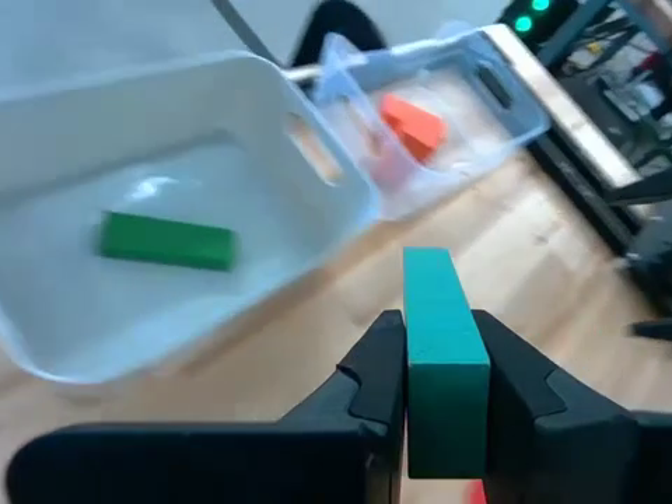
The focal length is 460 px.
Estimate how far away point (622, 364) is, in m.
0.44
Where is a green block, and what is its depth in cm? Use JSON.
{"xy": [443, 357], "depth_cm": 7.8}
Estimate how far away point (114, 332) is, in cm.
25.1
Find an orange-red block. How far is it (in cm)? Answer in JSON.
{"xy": [413, 123], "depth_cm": 40.1}
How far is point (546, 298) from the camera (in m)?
0.44
